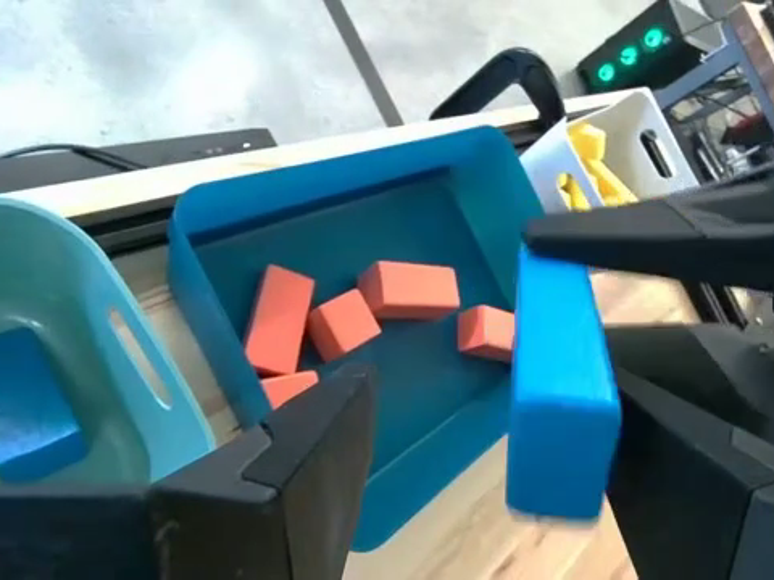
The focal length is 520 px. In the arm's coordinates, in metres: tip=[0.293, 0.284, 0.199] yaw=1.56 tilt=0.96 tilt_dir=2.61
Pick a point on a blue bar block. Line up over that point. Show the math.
Blue bar block: at (558, 385)
Where the gripper would land: (488, 386)
Offset right in the image ≈ -0.009 m (measured in the arm's xy plane; from this camera angle, the point appears right of the landing spot)
Offset up in the image ≈ -0.007 m
Image right, in the arm's axes = (cos(yaw), sin(yaw)) = (cos(1.56), sin(1.56)) = (0.011, 1.000)
Image up, in the arm's axes = (-sin(yaw), cos(yaw)) = (-1.000, 0.011)
Move = offset right × image right + offset up × image up = -0.009 × (0.011, 1.000) + (-0.007) × (-1.000, 0.011) = (0.007, -0.009) m
Goal = tip + move = (0.293, 0.284) + (0.007, -0.009) = (0.300, 0.275) m
Distance to move = √(0.007² + (-0.009)²) = 0.011 m
Lined up before moving (within 0.02 m)? 0.011 < 0.02, so yes
